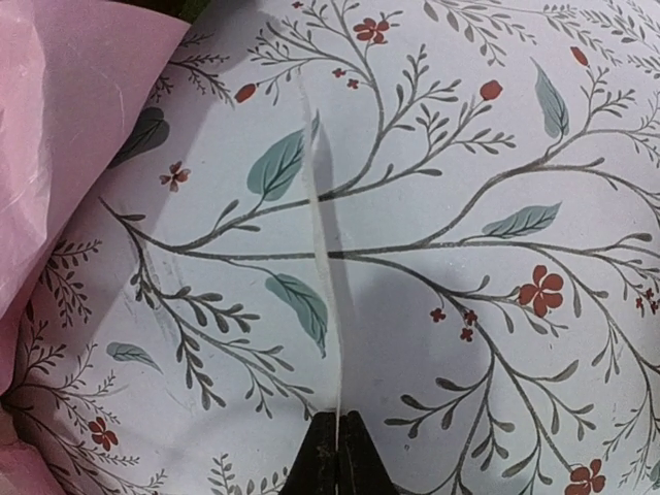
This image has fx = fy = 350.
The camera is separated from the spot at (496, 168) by 10.0 cm.
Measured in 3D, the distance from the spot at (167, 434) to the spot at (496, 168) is 13.9 cm.
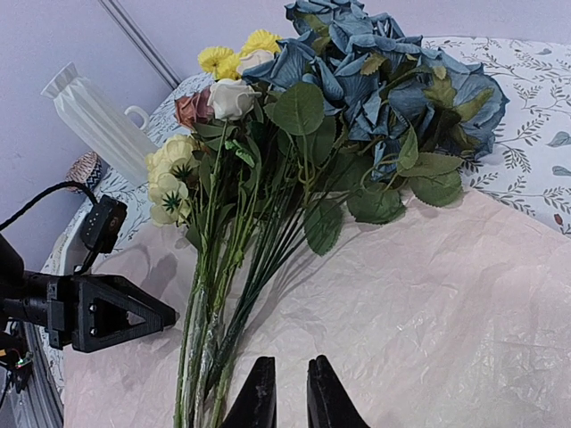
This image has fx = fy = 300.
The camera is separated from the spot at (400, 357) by 17.2 cm.
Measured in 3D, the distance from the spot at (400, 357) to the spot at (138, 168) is 46.4 cm.
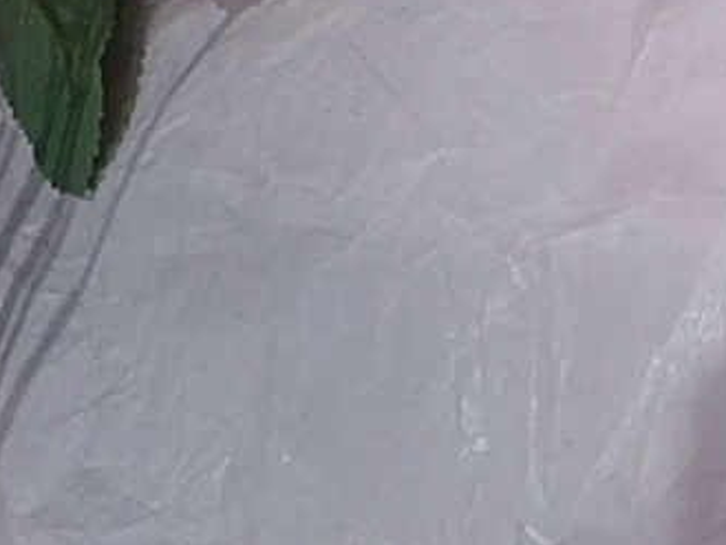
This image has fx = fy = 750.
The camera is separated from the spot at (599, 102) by 8.6 cm.
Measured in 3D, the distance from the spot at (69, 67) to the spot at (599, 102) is 8.9 cm.
